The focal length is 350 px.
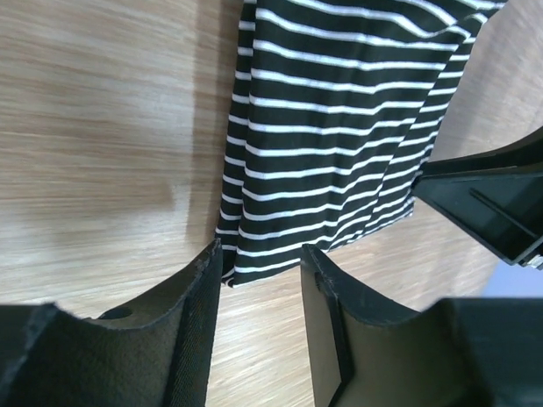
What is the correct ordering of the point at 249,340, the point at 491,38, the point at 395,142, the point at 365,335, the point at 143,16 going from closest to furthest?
the point at 365,335
the point at 143,16
the point at 395,142
the point at 249,340
the point at 491,38

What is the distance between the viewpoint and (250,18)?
134 millimetres

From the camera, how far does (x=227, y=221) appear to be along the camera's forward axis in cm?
17.2

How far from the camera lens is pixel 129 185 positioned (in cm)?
14.2

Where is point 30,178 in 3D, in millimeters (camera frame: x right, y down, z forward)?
(-84, -9, 119)

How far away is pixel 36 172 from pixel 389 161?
0.590ft

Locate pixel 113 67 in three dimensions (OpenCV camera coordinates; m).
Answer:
(-0.056, -0.048, 0.120)

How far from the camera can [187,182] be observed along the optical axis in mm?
159

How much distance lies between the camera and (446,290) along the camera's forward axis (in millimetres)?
508

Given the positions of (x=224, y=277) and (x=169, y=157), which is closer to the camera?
(x=169, y=157)

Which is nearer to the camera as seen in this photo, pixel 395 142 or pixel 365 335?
pixel 365 335

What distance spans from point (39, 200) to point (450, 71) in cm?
23.9

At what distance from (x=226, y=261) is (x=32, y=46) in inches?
4.82

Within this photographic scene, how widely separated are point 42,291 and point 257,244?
9.3 centimetres

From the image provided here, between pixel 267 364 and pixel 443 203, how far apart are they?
7.17 inches

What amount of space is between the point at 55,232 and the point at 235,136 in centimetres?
8.2

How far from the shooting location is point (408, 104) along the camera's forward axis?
197 millimetres

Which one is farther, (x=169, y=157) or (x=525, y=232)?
(x=525, y=232)

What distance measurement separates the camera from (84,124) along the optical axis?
0.401 ft

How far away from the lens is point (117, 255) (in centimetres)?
15.2

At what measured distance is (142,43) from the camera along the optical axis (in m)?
0.123

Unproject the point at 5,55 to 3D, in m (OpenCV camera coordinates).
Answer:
(-0.079, -0.044, 0.102)

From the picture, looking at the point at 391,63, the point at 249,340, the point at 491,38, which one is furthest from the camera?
the point at 491,38
